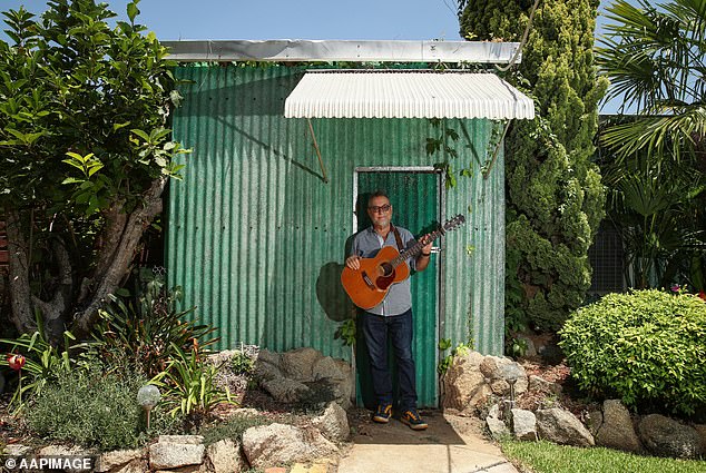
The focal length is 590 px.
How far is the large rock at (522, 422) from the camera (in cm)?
552.3
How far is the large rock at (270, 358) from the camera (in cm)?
619.9
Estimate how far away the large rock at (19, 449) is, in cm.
467.2
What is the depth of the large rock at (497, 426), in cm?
561.9
